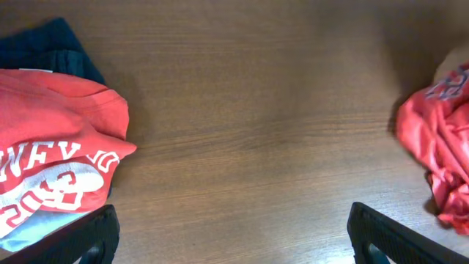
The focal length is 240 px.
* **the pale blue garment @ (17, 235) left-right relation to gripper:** Left
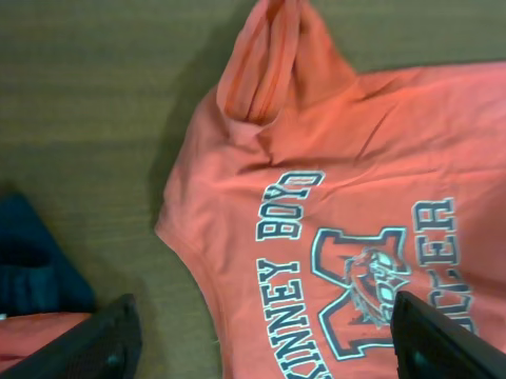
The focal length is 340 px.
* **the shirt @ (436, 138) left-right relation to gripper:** Right
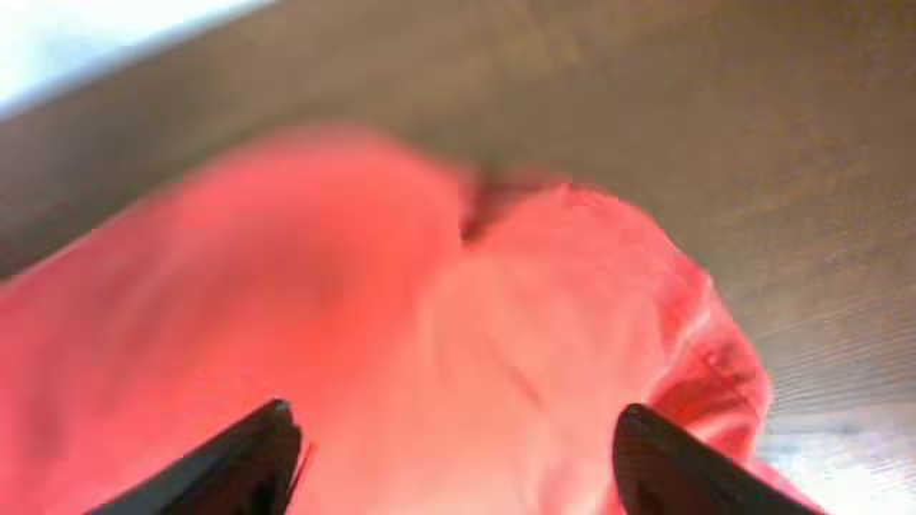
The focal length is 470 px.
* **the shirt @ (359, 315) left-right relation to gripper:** Left
